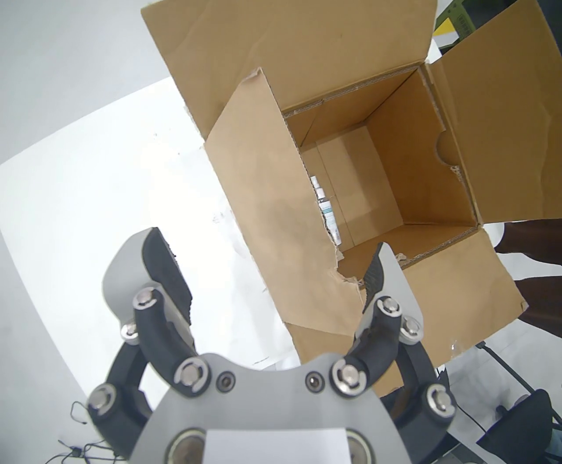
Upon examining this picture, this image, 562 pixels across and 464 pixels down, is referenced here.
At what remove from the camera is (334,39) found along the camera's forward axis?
198 mm

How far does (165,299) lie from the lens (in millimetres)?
83

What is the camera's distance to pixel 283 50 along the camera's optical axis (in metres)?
0.188

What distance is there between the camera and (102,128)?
37.6cm

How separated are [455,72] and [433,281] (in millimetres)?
242

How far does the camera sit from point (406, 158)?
1.092 feet

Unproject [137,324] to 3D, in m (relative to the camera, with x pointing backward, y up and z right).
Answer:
(-0.072, -0.032, -0.048)

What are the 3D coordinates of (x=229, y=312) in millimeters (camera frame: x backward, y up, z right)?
(-411, -153, -86)

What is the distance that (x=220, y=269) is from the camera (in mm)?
405

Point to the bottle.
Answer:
(327, 212)

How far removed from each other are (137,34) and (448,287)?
156.4cm

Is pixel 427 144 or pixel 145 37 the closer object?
pixel 427 144

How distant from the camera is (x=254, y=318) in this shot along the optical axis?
41.5cm

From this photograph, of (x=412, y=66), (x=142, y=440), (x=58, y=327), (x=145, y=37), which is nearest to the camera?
(x=142, y=440)

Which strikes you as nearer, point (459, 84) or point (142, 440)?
point (142, 440)

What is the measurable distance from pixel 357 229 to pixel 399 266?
0.327 metres

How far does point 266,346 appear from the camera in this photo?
420 millimetres

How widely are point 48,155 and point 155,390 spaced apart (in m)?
0.508
